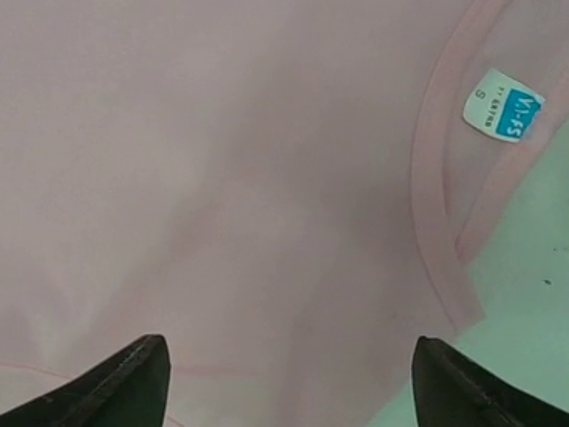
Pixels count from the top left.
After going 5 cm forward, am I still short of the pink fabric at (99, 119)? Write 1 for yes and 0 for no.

1

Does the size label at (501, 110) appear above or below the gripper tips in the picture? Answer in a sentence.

In the picture, the size label at (501, 110) is above the gripper tips.

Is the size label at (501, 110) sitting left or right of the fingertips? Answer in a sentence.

The size label at (501, 110) lies to the gripper's right.

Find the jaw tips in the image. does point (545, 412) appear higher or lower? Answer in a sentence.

Point (545, 412) is lower in the image.

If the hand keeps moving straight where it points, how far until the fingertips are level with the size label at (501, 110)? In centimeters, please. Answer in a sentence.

The gripper's remaining advance to be level with the size label at (501, 110) is 13.3 cm.

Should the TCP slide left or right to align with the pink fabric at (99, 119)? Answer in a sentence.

To reach the pink fabric at (99, 119), the hand has to go left.

